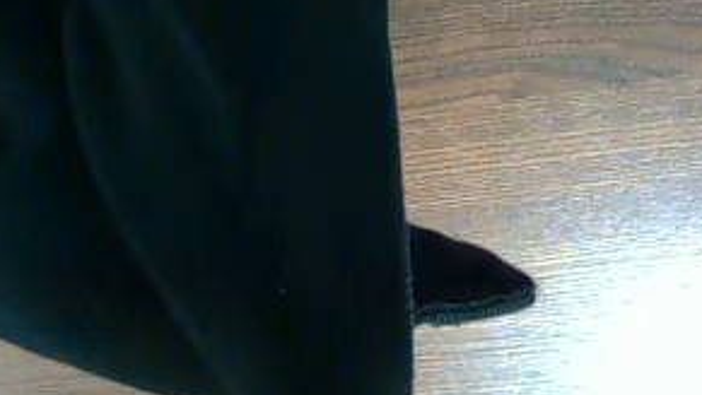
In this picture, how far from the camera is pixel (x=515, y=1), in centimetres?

Around 31.2 cm.

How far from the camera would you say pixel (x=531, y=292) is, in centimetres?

Around 33.5 cm.

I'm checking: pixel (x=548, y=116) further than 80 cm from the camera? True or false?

False.

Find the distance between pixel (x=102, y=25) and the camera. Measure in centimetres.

Around 30.5 cm.

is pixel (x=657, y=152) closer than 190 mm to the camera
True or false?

False.

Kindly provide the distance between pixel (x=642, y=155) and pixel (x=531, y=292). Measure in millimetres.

Around 73 mm.

